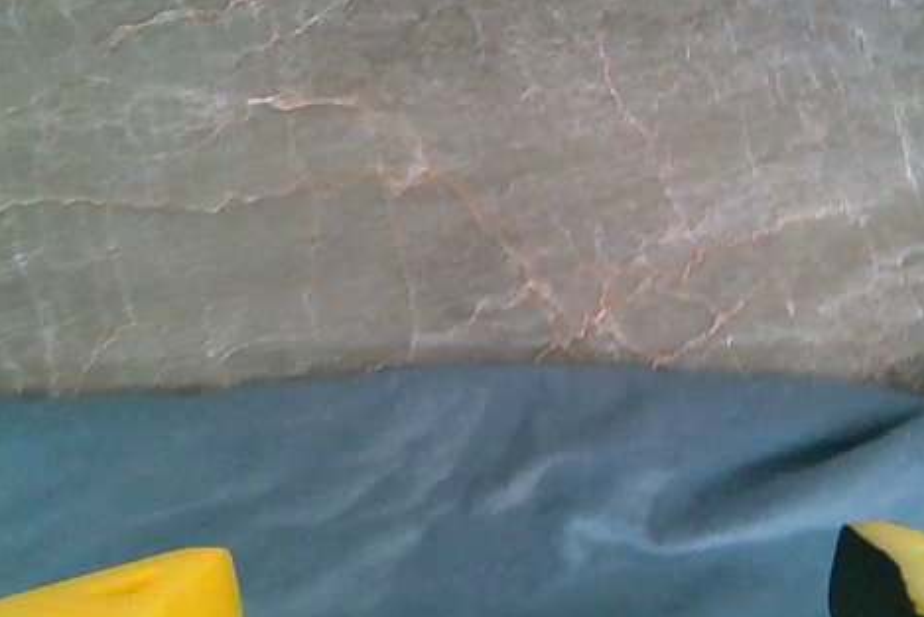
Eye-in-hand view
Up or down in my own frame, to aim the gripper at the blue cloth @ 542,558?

Down.

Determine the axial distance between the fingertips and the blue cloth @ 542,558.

0.062 meters forward.

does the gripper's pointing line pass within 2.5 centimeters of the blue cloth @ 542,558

no

